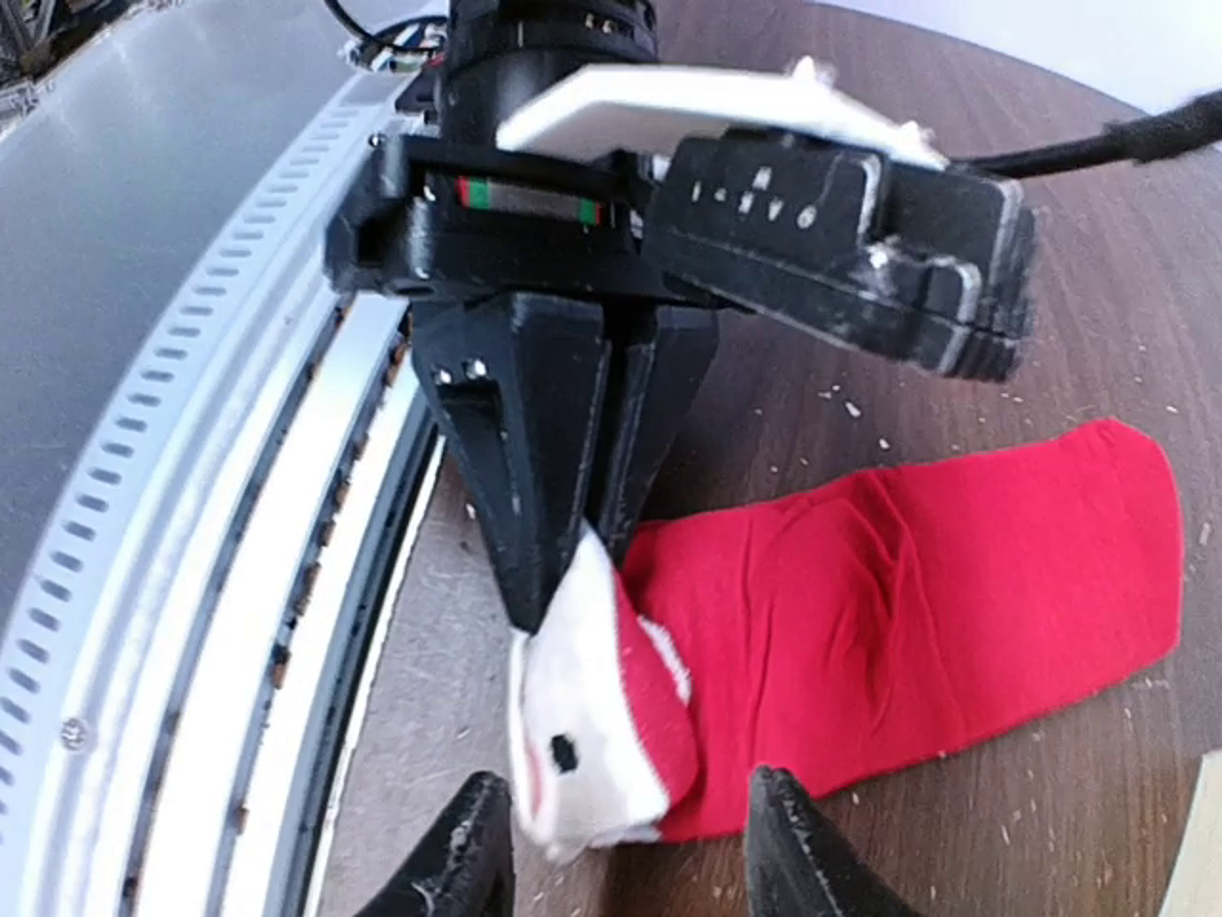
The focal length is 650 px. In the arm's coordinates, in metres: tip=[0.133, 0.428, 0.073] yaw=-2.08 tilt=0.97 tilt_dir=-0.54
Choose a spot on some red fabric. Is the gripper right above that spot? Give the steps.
Red fabric: pixel (875, 621)
Going straight down, the gripper lands at: (625, 805)
Gap right in the image ~ 0.067 m
Gap up in the image ~ 0.043 m
Image right, in the arm's axes = (cos(yaw), sin(yaw)) = (cos(-2.08), sin(-2.08)) = (-0.487, -0.873)
Image up, in the arm's axes = (-sin(yaw), cos(yaw)) = (0.873, -0.487)
Move = gap right * image right + gap up * image up = 0.067 * (-0.487, -0.873) + 0.043 * (0.873, -0.487) = (0.005, -0.079) m
New position = tip + move = (0.133, 0.428) + (0.005, -0.079) = (0.138, 0.349) m
Length of the move = sqrt(0.005**2 + (-0.079)**2) = 0.079 m
Lined up (within 0.02 m)? 0.079 >= 0.02, so no
